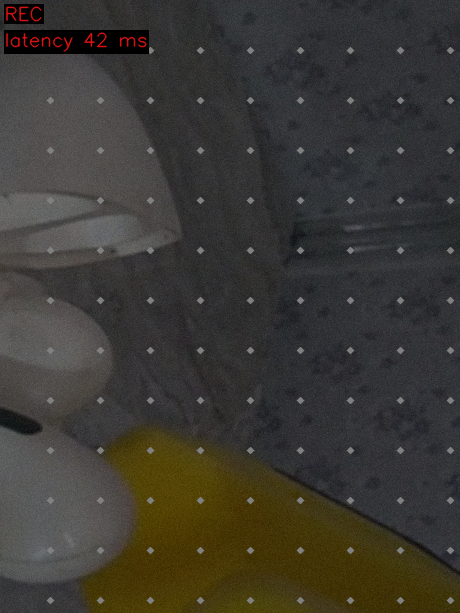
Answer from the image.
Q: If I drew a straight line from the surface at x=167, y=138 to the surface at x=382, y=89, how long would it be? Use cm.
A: 22.9 centimeters.
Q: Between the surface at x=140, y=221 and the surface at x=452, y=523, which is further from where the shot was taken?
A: The surface at x=452, y=523.
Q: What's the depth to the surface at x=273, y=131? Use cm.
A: 79.6 centimeters.
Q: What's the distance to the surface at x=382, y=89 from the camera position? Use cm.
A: 74.3 centimeters.
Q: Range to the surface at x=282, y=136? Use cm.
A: 80.0 centimeters.
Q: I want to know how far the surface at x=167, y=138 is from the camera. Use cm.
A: 59.4 centimeters.
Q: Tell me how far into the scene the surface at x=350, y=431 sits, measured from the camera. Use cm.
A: 78.0 centimeters.
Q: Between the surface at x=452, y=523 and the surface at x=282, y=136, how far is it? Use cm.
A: 35.7 centimeters.
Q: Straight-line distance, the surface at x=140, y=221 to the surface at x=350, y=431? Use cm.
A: 72.2 centimeters.
